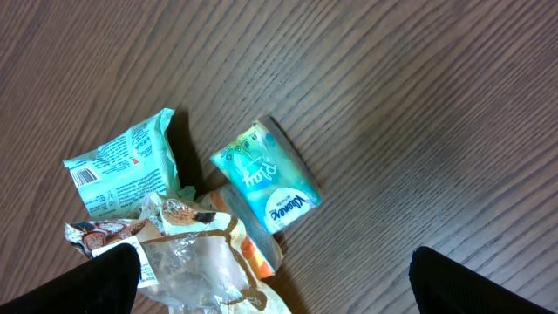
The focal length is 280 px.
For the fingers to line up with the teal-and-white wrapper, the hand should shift 120 mm left.
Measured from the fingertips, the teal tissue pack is 106 mm away.
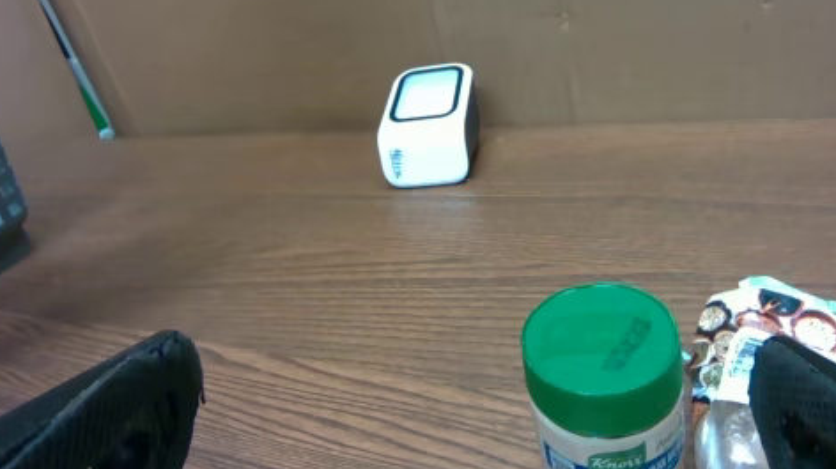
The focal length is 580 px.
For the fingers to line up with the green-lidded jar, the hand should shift 48 mm right.
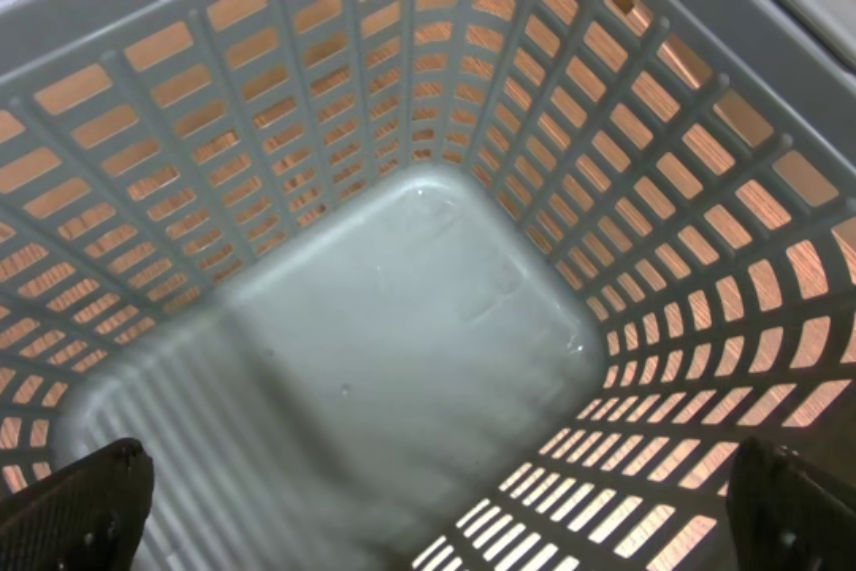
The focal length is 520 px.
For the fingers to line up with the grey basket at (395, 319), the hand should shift 24 mm left.
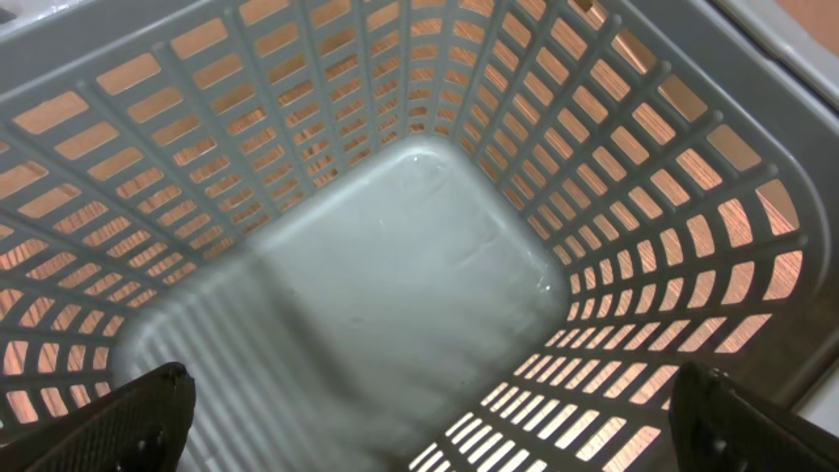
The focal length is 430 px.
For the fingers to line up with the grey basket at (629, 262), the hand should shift 148 mm right.
